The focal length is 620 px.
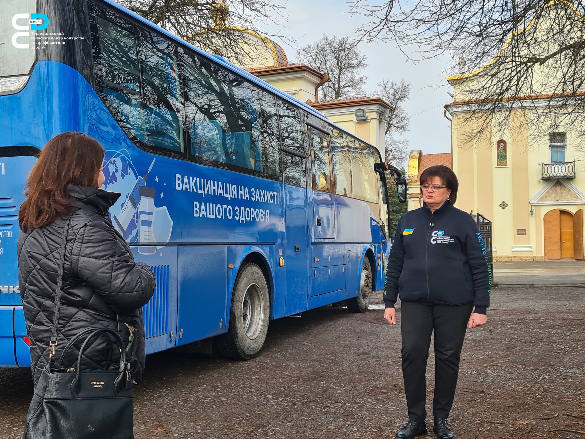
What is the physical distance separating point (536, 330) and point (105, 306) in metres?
7.74

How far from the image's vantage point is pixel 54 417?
231 cm

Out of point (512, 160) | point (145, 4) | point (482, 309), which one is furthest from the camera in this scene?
point (512, 160)

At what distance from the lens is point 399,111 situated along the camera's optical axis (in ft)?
135

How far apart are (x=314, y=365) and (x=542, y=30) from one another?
7.66m

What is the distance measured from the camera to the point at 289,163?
8008 mm

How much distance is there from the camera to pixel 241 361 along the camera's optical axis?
266 inches

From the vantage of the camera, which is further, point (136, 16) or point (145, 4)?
point (145, 4)

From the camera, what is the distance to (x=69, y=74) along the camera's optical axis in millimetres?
4441

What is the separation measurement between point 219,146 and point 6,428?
320 centimetres

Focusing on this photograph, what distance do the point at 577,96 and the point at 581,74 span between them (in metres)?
1.07

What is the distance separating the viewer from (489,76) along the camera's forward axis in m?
11.3

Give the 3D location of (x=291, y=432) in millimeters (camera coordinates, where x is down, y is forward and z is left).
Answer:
(1477, 4266, 5)

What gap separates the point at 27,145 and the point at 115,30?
47.6 inches

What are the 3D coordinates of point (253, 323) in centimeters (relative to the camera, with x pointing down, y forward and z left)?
(118, 699, 44)

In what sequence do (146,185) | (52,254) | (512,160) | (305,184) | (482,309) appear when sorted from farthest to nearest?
(512,160) > (305,184) > (146,185) > (482,309) > (52,254)

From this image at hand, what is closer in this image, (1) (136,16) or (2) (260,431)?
(2) (260,431)

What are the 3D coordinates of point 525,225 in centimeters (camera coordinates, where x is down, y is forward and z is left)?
(34, 3291, -1245)

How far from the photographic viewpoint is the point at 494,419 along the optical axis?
14.9 ft

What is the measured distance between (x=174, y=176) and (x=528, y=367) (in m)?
4.06

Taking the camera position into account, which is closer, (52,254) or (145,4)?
(52,254)

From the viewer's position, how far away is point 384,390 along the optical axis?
5.42 meters

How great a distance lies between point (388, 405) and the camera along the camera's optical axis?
4.93m
